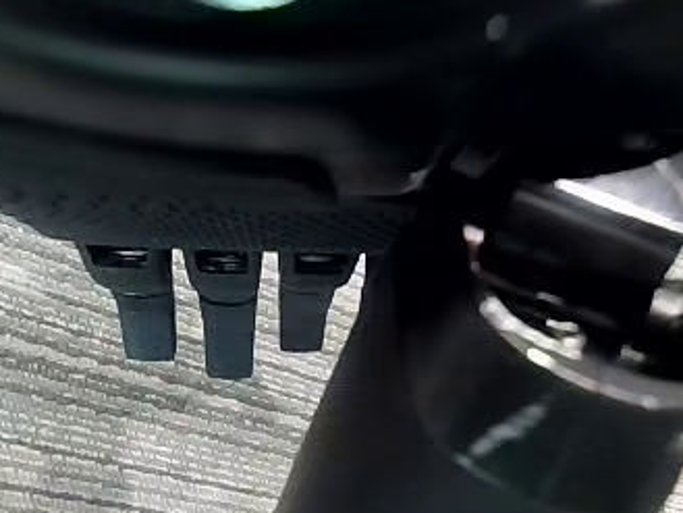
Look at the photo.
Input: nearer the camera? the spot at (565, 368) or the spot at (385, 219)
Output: the spot at (565, 368)
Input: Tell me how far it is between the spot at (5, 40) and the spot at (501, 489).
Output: 5.0 cm
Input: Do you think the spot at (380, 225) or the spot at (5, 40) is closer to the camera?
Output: the spot at (5, 40)
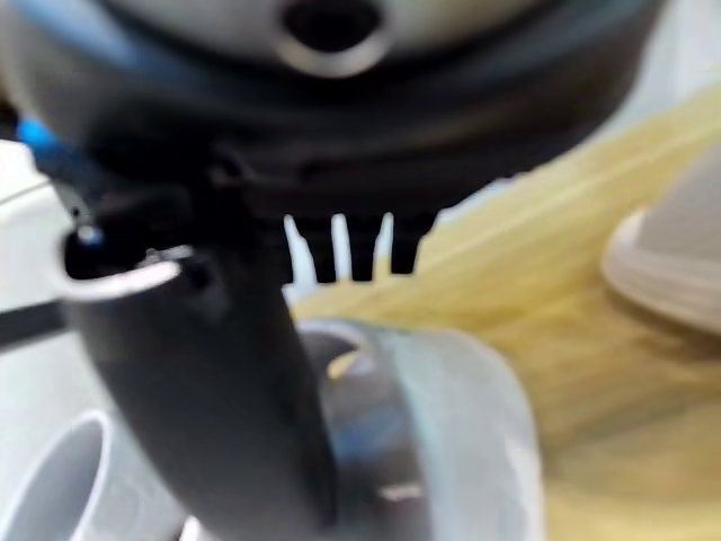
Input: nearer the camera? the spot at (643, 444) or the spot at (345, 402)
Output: the spot at (643, 444)
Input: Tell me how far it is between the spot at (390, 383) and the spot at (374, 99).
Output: 10.3 cm
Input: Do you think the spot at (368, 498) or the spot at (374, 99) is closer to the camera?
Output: the spot at (374, 99)
